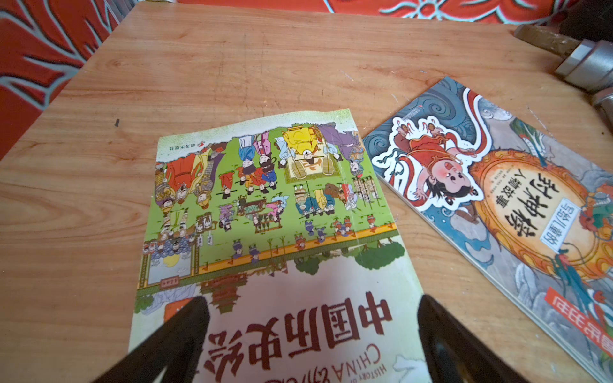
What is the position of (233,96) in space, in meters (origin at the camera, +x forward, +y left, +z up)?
(0.245, 0.089, 0.094)

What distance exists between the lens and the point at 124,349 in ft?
0.433

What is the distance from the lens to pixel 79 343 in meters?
0.133

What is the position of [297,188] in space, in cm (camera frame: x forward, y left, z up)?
(18.0, 1.2, -0.4)

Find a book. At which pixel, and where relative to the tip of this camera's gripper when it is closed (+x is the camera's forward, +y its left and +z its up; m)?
(265,205), offset (0.079, 0.036, 0.035)

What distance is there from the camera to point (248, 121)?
214 millimetres

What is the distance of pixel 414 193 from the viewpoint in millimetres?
186

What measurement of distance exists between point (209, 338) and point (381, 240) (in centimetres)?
13.0

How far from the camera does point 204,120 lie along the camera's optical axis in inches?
8.92

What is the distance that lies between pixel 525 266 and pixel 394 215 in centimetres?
9.7

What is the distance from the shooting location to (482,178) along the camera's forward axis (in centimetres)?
19.7

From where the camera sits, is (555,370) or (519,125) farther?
(519,125)

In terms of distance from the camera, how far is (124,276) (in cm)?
15.2

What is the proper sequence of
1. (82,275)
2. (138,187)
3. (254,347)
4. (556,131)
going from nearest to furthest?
(254,347) < (82,275) < (138,187) < (556,131)

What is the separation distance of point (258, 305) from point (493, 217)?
0.195 meters

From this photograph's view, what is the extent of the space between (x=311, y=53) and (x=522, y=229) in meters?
0.288

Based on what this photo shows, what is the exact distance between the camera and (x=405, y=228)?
0.176 m

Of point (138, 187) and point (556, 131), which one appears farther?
point (556, 131)
